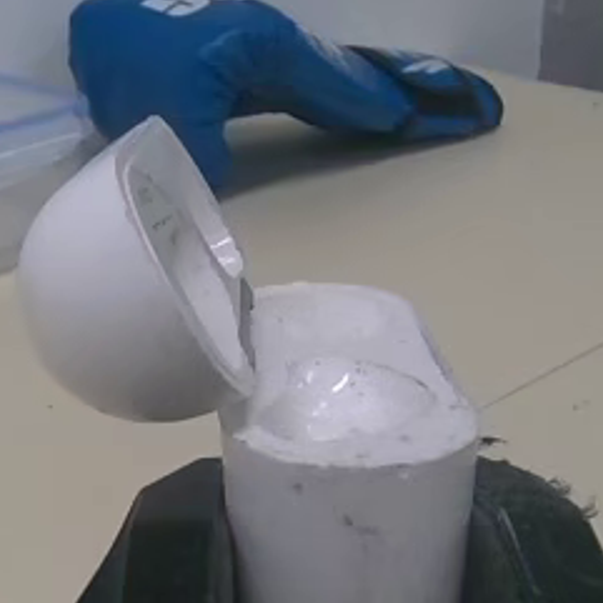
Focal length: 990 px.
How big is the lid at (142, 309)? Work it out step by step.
Real span ≈ 2.1 cm
Opposite edges: (76, 176), (196, 417)
Apparent span = √((196 − 76)² + (417 − 176)²) = 269 px
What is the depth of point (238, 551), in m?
0.08
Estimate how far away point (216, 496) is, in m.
0.08
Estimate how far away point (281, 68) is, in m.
0.55
